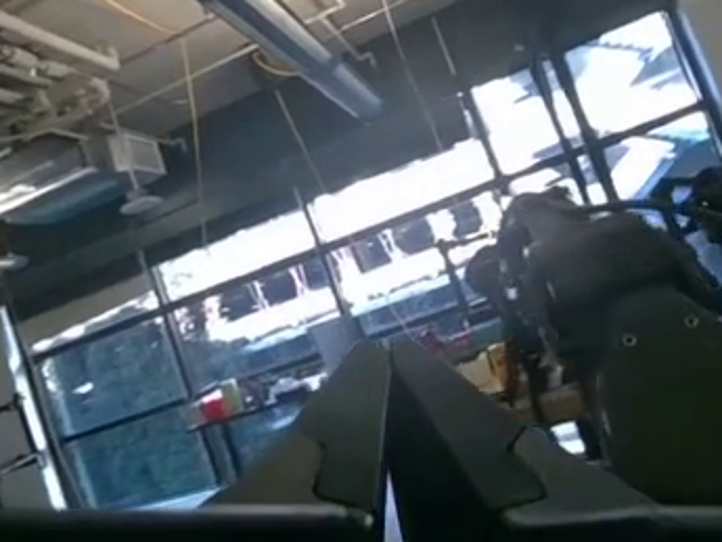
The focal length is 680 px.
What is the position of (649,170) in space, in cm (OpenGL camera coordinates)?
(177.0, 62.2, -420.9)

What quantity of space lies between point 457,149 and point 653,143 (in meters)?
1.198

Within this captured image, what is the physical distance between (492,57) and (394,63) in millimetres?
654

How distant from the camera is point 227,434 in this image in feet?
15.253

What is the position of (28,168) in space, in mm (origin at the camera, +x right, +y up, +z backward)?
(-2142, 660, -4230)

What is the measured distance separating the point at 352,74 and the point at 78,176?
6.738 ft

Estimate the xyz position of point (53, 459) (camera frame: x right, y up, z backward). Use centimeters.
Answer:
(-230.6, -140.6, -502.7)

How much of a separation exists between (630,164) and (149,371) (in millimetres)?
3548

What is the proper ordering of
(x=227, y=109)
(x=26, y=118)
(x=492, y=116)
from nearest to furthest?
1. (x=26, y=118)
2. (x=492, y=116)
3. (x=227, y=109)

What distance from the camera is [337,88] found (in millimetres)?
3611

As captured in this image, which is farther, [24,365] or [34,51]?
[24,365]

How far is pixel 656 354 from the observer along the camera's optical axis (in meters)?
0.264

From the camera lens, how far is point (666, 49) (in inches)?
165.90

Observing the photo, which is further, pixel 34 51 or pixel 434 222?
pixel 434 222

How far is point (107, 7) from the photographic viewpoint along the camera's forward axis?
3361 mm

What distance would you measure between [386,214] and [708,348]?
4213 mm

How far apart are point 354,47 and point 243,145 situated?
1.044 metres

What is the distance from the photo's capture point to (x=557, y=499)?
60 millimetres

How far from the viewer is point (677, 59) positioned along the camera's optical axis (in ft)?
13.778

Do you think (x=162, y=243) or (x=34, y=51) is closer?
(x=34, y=51)

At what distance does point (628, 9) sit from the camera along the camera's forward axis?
427.3cm

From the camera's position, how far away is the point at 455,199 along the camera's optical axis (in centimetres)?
434.0

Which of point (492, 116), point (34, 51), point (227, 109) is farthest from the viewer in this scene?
point (227, 109)
